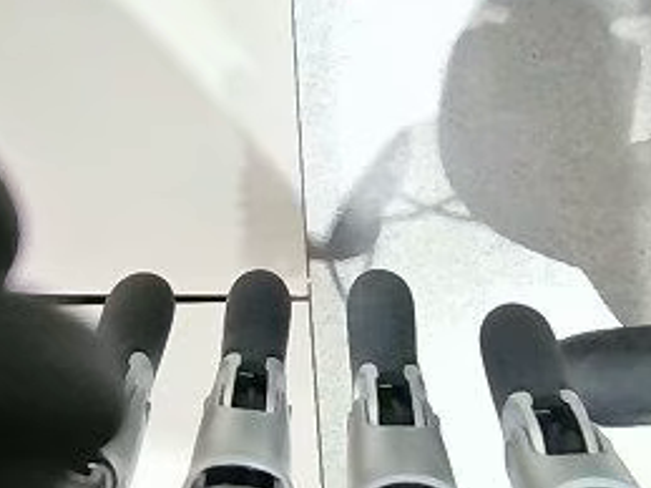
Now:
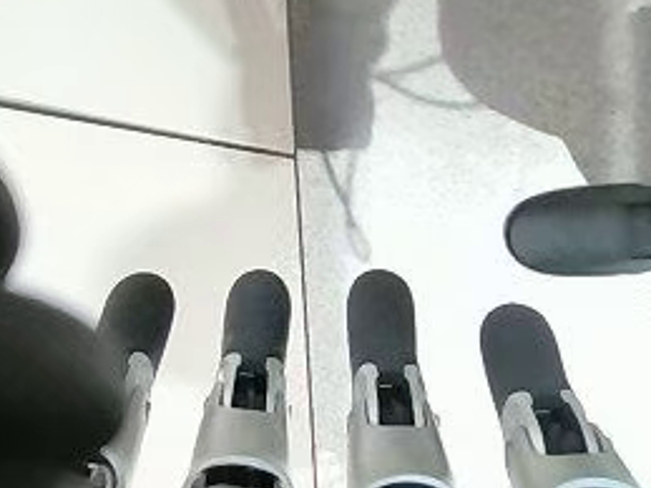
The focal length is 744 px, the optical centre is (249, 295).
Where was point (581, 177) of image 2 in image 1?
[613, 317]
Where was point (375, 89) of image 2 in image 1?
[389, 222]
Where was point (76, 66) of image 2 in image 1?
[62, 214]
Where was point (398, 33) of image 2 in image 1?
[411, 167]
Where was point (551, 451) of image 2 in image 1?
on the gripper
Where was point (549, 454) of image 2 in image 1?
on the gripper
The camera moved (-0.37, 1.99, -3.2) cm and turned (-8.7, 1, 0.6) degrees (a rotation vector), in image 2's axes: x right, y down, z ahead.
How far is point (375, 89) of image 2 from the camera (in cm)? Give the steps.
Same point in image 1: (389, 222)
Lens distortion: small
Without the rotation = (389, 222) rotated by (8.7, -1, -0.6) degrees = (378, 104)
Shift in y = 104 - 89 = 15 px
Pixels from centre = 104 - 295 = -191 px
Depth = (focal length * move down - pixels from centre * move ahead) / shift = (744 * 1.99 - (-191) * (-3.2)) / 15 = (1480.56 - 611.2) / 15 = 869.36 / 15 = 58.0 cm
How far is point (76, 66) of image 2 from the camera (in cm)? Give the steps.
Same point in image 1: (62, 214)
Lens distortion: small
Without the rotation = (62, 214) rotated by (8.7, -1, -0.6) degrees = (41, 98)
Shift in x = 41 - 76 = -35 px
Pixels from centre = 41 - 249 = -208 px
Depth = (focal length * move right - pixels from centre * move ahead) / shift = (744 * (-0.37) - (-208) * (-3.2)) / (-35) = (-275.28 - 665.6) / (-35) = -940.88 / (-35) = 26.9 cm
